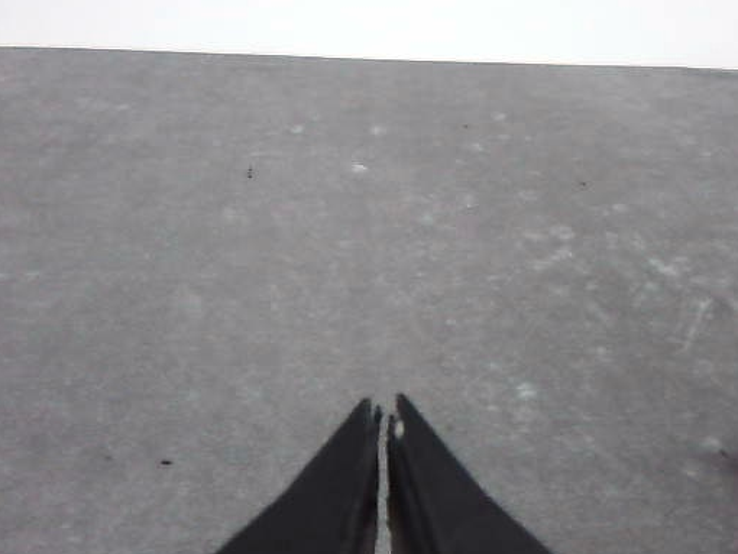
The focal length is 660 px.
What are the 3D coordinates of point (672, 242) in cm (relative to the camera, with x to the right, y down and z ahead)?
(18.8, -2.2, 40.5)

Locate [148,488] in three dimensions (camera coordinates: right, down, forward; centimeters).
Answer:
(-8.0, 7.7, 24.5)

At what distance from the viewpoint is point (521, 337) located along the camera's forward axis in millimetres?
323

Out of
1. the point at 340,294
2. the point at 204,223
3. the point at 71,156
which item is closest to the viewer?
the point at 340,294

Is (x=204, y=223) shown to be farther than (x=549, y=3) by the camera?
No

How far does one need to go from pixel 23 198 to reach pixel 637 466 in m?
0.381

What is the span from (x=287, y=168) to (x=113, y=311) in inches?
7.21

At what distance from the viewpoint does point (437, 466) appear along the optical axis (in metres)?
0.096

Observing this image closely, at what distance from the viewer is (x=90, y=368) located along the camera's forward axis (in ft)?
0.972

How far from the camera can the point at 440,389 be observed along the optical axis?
0.291 m

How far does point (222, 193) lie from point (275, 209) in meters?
0.042

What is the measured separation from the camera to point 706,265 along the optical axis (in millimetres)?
385

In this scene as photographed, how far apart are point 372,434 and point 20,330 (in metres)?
0.265

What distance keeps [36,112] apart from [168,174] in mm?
168

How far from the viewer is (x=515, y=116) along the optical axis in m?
0.579

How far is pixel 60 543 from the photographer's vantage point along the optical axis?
0.226 metres

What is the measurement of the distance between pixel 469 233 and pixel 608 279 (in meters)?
0.086

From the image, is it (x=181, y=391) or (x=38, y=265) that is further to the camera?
(x=38, y=265)

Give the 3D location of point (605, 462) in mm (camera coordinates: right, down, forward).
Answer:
(94, 73, 261)

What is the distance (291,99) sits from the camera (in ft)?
1.941

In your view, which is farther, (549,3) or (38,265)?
(549,3)

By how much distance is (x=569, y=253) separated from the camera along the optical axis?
38.9cm

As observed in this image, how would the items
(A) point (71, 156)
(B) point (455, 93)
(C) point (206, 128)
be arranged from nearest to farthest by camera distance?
(A) point (71, 156)
(C) point (206, 128)
(B) point (455, 93)
